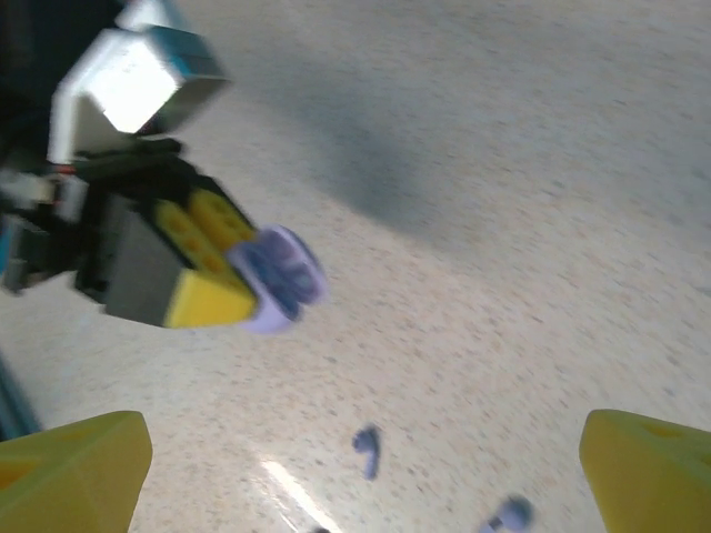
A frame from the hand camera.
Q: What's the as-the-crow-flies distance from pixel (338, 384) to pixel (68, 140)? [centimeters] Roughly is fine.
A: 23
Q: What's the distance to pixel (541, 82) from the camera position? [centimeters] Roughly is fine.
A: 33
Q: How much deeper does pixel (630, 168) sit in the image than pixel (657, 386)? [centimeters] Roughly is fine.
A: 4
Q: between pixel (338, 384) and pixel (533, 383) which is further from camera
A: pixel (338, 384)
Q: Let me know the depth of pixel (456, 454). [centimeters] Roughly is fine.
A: 28
